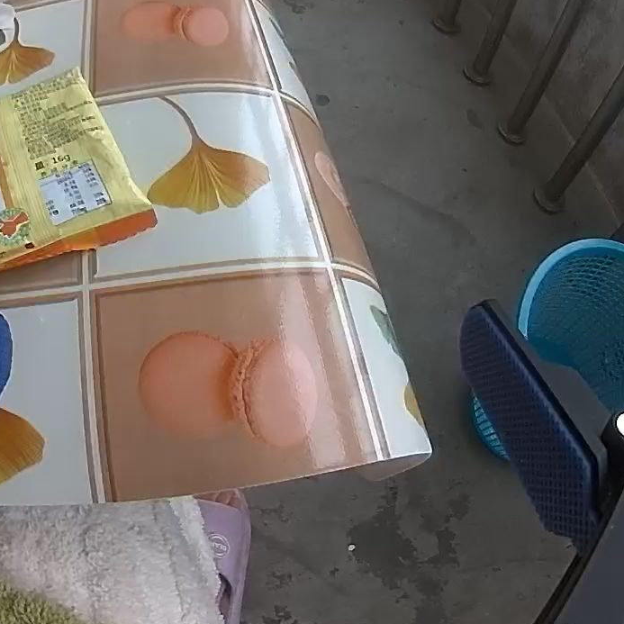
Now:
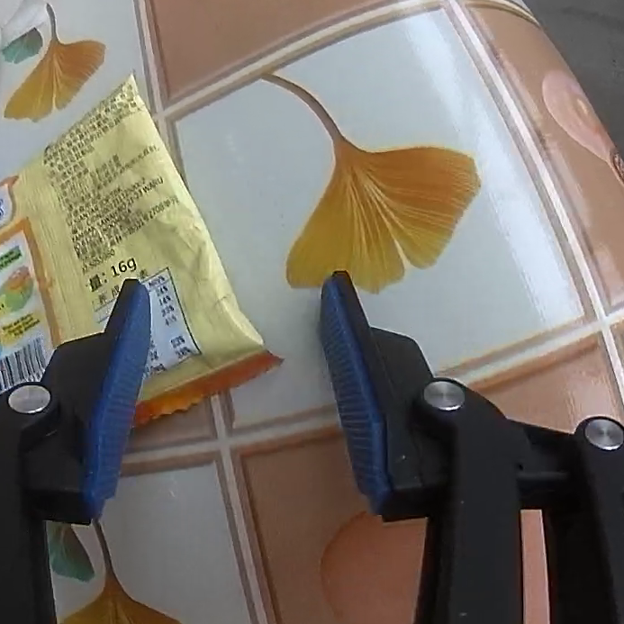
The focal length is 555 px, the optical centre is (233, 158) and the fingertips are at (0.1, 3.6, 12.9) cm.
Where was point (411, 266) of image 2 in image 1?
[222, 204]
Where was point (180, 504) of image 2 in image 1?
[46, 327]
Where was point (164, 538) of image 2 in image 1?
[30, 352]
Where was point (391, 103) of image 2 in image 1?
[230, 129]
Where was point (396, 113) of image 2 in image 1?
[232, 135]
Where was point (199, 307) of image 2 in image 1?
[113, 178]
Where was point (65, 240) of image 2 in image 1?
[20, 142]
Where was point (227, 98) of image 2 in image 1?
[132, 101]
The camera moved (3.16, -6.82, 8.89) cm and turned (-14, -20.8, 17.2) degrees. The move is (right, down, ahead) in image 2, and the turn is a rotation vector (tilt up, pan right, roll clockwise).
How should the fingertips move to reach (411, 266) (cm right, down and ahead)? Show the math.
Same point in image 1: (222, 204)
Lens distortion: small
With the camera's turn undone = (222, 204) rotated by (14, 20.8, -17.2) degrees = (424, 36)
Shift in y = 36 - 266 = -230 px
Pixels from centre = 36 - 158 = -122 px
Depth = (focal length · move down - pixels from centre · move ahead) / shift = (555 · (-6.82) - (-122) · 8.89) / (-230) = (-3785.1 - (-1084.58)) / (-230) = -2700.52 / (-230) = 11.7 cm
Right of the camera ≈ 4.0 cm
Down from the camera ≈ 2.4 cm
Offset = (right, down, depth) - fingertips = (4.0, 2.4, 11.7) - (0.1, 3.6, 12.9) = (3.9, -1.2, -1.2) cm
Between the fingers? maybe
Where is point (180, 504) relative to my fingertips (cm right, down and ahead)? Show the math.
Same point in image 1: (46, 327)
Lens distortion: too large to triangulate
Estimated depth ≈ 12.0 cm
Right of the camera ≈ -1.3 cm
Down from the camera ≈ 8.8 cm
Offset = (right, down, depth) - fingertips = (-1.3, 8.8, 12.0) - (0.1, 3.6, 12.9) = (-1.4, 5.2, -0.9) cm
Between the fingers? no
